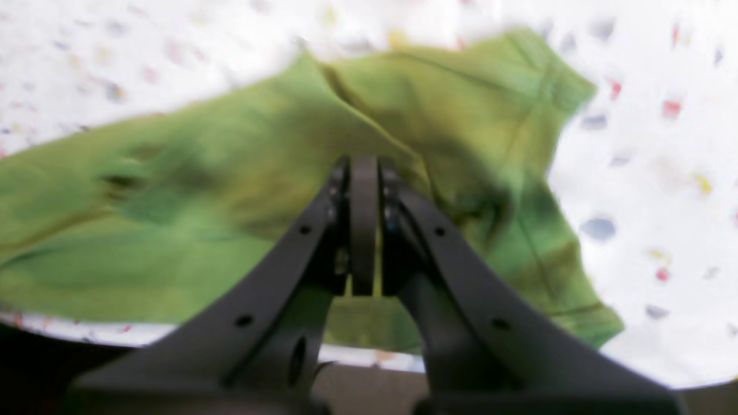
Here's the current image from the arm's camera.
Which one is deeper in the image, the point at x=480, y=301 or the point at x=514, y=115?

the point at x=514, y=115

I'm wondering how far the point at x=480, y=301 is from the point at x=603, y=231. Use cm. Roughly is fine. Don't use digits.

twelve centimetres

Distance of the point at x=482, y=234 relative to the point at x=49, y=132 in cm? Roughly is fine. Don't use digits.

thirty-one centimetres

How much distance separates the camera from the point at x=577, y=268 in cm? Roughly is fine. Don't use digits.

fourteen centimetres

